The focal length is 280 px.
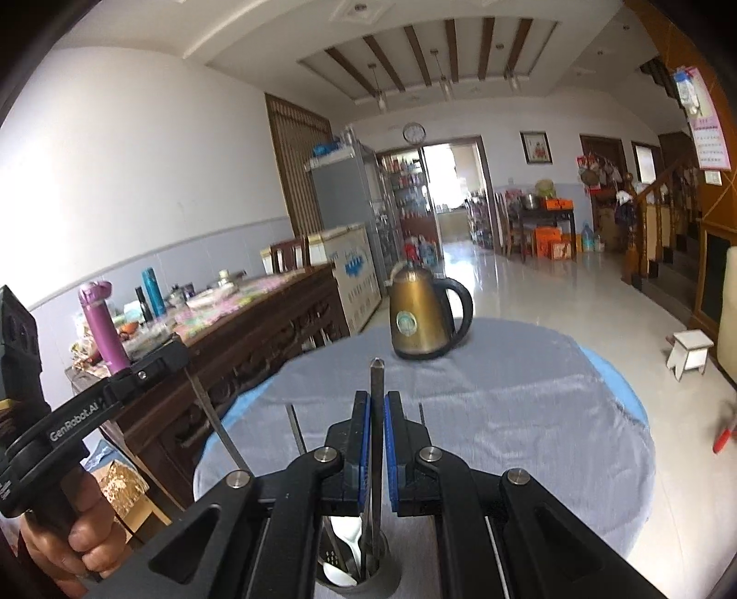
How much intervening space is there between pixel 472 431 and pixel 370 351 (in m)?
0.387

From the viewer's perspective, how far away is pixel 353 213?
9.597 ft

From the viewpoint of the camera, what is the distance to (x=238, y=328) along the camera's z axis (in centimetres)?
65.1

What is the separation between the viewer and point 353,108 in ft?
10.790

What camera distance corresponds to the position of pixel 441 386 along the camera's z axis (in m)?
0.547

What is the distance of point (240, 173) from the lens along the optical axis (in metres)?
1.858

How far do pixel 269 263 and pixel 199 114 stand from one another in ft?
4.434

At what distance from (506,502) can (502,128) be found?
4979 mm

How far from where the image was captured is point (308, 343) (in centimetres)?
102.1

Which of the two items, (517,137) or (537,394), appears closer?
(537,394)

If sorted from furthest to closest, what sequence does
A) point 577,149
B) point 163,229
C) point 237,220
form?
point 577,149 > point 237,220 > point 163,229

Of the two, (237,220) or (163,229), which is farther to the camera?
(237,220)

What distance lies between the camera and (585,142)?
2908mm

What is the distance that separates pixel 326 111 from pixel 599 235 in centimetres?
463.8

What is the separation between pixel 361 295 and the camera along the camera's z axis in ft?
8.153

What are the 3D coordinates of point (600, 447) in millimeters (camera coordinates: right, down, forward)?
(340, 184, 293)

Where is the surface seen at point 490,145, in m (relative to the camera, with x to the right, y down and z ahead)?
(1.849, -2.843, 3.549)

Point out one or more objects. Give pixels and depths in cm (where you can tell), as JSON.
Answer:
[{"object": "grey metal utensil cup", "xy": [359, 581]}, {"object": "grey-blue cloth", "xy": [507, 415], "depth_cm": 42.6}, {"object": "slim dark metal utensil handle", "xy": [376, 429]}]
